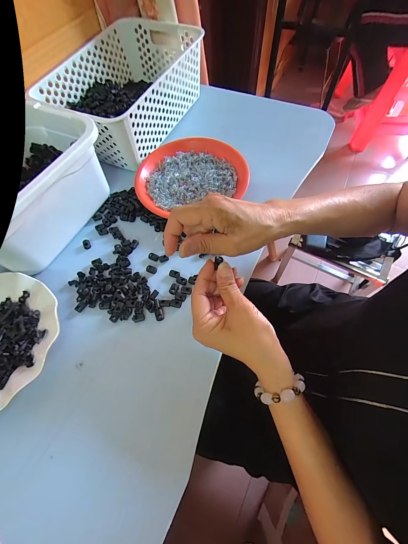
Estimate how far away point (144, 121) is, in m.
0.430
